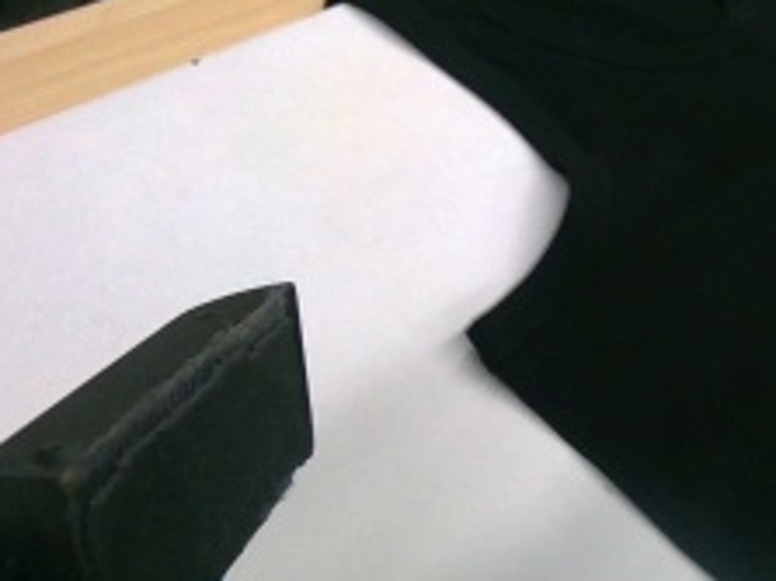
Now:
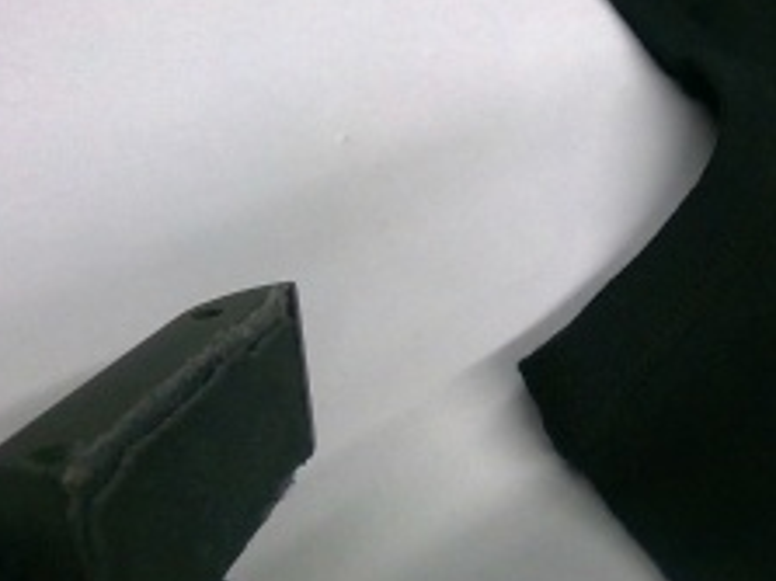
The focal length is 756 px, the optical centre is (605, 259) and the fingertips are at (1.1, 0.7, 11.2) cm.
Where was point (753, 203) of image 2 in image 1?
[592, 237]
